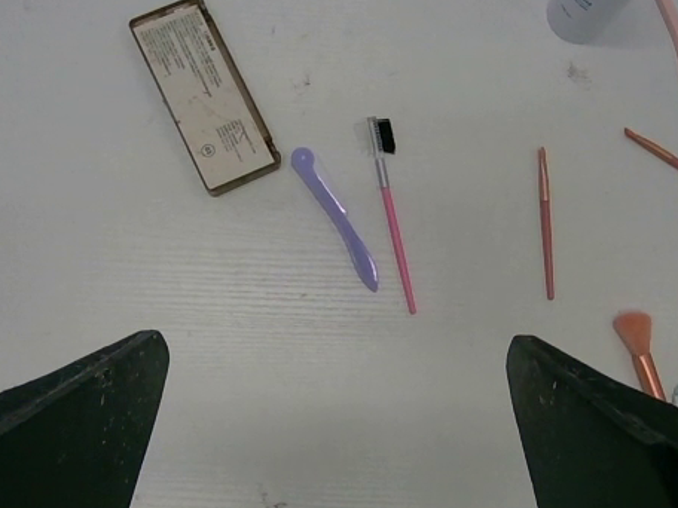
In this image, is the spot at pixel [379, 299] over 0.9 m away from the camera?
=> no
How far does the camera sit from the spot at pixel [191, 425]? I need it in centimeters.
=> approximately 35.1 cm
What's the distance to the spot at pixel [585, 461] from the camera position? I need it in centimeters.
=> approximately 9.8 cm
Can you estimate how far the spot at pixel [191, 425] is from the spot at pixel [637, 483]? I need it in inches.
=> approximately 12.2 in
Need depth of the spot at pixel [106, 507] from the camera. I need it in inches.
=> approximately 4.6 in
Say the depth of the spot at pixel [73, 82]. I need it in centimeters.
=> approximately 38.8 cm
